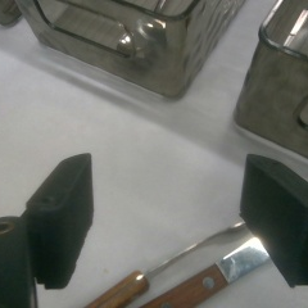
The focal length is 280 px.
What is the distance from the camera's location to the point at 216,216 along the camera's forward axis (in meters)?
0.18

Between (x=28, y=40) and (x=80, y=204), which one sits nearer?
(x=80, y=204)

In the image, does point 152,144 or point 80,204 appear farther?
point 152,144

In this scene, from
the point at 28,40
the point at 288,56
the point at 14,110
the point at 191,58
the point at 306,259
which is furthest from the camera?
the point at 28,40

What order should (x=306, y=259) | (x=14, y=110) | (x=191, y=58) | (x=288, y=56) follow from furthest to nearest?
(x=14, y=110)
(x=191, y=58)
(x=288, y=56)
(x=306, y=259)

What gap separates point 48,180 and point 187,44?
0.13 m

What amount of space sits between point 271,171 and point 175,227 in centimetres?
10.0

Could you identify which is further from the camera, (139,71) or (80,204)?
(139,71)

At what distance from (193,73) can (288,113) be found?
0.255 feet

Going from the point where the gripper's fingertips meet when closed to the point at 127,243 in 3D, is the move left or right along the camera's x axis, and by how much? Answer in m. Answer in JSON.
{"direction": "left", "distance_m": 0.021}

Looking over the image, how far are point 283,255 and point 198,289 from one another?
87 millimetres

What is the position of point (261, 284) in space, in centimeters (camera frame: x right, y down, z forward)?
(6.1, 7.4, 16.1)

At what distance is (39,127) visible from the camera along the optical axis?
0.21 m

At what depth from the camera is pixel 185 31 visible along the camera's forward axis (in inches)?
6.18

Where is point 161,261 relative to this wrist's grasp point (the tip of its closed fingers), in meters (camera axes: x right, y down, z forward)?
(0.000, 0.059, 0.057)

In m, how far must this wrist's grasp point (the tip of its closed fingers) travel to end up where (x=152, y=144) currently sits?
0.09

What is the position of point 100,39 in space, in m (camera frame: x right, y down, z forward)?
(-0.047, -0.101, 0.244)

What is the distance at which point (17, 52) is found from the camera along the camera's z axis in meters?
0.25

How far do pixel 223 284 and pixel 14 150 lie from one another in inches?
6.74

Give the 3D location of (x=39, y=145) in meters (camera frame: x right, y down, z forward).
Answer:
(-0.087, -0.006, 0.208)

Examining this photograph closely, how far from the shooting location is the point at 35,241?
6.5cm

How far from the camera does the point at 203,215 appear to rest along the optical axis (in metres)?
0.18

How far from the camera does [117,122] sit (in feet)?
0.69

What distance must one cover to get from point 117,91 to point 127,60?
0.03 m

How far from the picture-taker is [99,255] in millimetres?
173

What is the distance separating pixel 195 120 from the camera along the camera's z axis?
0.21 meters

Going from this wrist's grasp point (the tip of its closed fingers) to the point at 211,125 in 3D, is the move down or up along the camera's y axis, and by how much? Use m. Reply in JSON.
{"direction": "up", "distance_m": 0.028}
